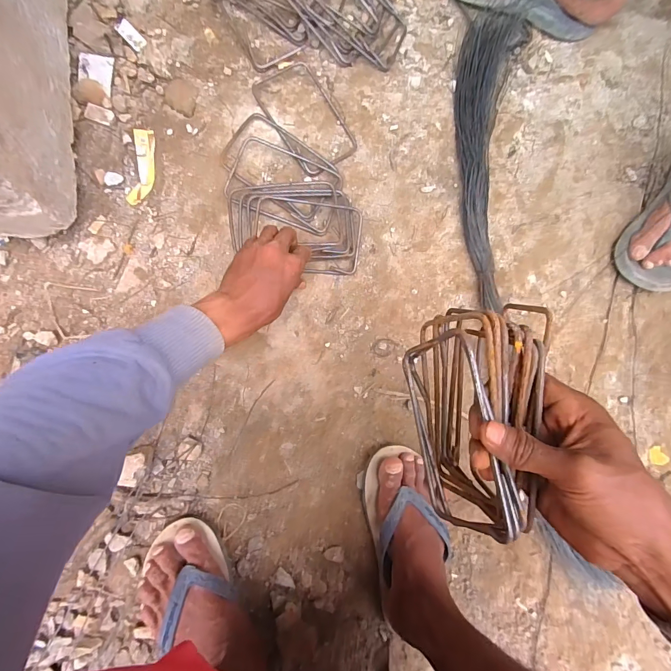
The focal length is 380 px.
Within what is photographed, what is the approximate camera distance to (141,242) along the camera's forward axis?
51.9 centimetres

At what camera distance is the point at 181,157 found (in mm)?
534

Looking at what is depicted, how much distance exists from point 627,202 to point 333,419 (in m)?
0.590

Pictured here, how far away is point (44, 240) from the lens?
500 millimetres

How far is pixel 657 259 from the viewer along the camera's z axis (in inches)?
23.20

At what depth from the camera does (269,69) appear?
55.6cm

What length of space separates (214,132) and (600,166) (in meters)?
0.611

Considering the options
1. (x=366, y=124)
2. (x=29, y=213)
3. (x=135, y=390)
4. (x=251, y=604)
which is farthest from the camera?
(x=366, y=124)

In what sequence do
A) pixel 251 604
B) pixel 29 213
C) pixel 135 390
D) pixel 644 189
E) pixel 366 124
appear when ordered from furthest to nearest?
pixel 644 189 → pixel 366 124 → pixel 251 604 → pixel 29 213 → pixel 135 390

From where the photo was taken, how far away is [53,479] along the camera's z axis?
23.7cm

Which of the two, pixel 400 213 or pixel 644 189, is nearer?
pixel 400 213

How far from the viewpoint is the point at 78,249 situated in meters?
0.510

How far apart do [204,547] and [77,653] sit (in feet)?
0.673

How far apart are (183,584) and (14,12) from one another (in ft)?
2.164

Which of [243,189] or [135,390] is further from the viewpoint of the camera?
[243,189]

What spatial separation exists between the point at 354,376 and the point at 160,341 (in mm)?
287

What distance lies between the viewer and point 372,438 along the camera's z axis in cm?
53.3

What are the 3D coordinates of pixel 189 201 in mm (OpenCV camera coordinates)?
(-203, -186, 529)

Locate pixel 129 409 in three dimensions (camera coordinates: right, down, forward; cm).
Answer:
(-15.4, 5.5, 28.5)

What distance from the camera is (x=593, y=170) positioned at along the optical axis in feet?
2.030

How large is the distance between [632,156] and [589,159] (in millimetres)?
85

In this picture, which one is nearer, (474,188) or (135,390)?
(135,390)

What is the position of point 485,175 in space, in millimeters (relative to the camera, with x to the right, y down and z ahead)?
(223, -238, 565)
